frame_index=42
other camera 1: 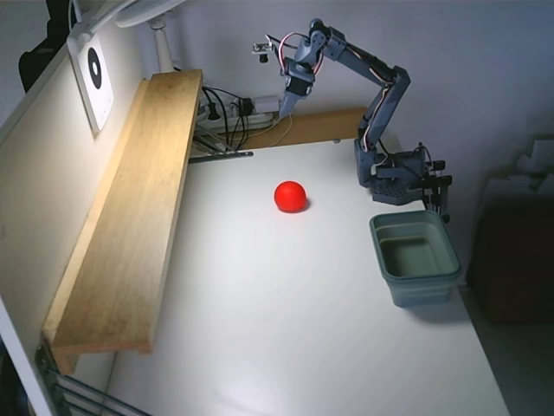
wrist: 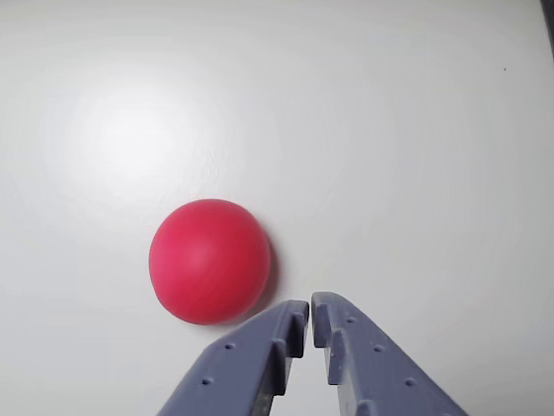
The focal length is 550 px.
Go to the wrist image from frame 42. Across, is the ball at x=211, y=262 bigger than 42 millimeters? Yes.
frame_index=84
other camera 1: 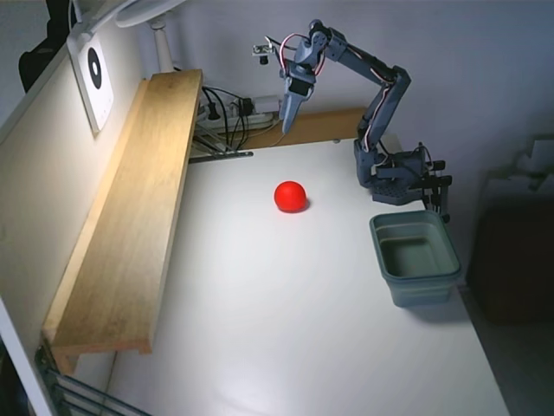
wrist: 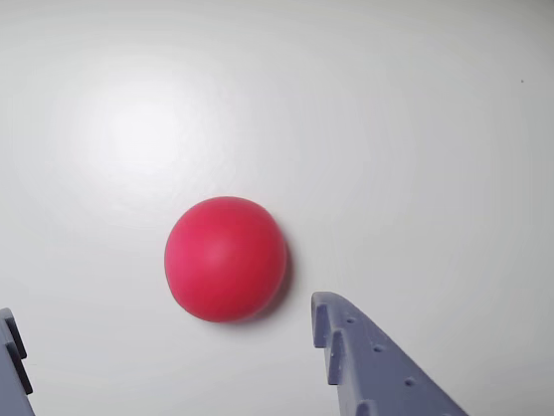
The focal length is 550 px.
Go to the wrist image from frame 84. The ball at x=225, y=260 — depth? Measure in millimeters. About 233 millimeters.
